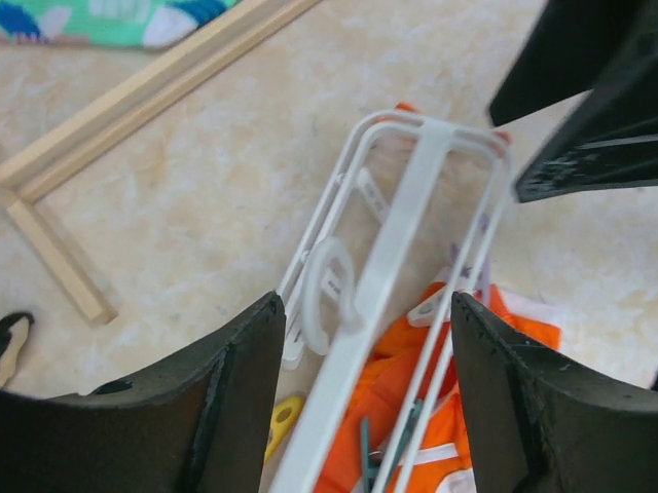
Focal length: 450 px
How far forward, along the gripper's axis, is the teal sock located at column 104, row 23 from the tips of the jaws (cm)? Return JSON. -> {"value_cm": 35.7}
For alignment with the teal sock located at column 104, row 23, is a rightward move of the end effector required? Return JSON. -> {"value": false}
